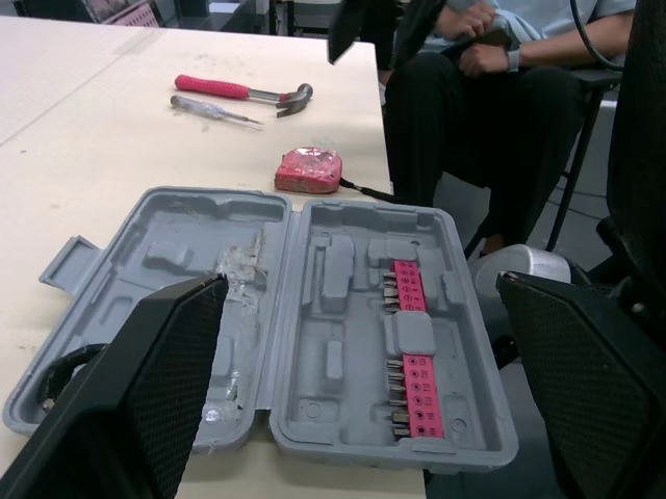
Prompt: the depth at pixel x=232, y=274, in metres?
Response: about 0.285 metres

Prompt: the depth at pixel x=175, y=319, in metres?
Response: about 0.072 metres

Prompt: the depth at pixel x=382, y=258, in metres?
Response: about 0.292 metres

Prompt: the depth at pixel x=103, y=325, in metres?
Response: about 0.243 metres

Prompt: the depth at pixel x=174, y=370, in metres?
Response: about 0.070 metres

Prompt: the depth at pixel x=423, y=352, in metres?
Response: about 0.232 metres

